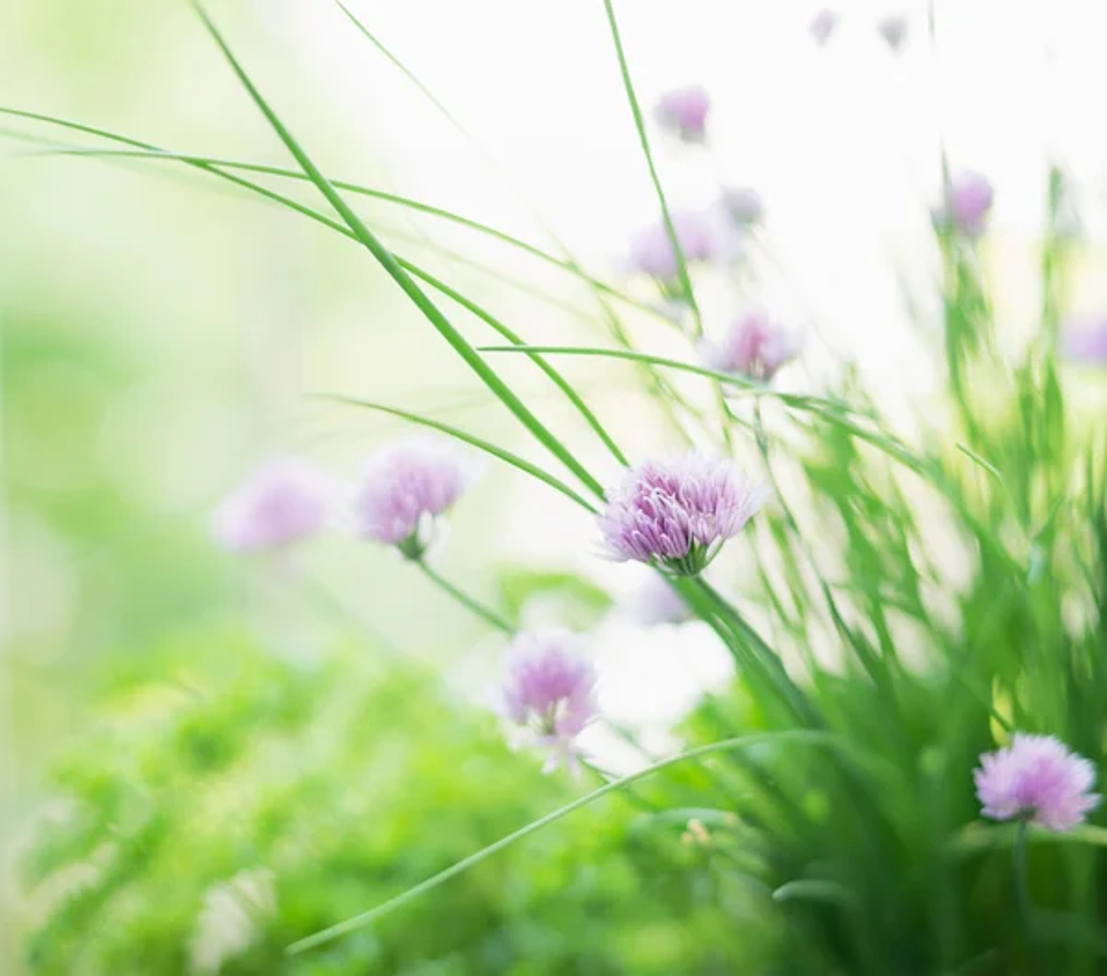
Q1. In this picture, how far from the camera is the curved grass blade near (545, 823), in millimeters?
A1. 356

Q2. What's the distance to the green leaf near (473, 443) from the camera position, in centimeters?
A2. 36

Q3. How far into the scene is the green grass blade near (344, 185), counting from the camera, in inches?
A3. 15

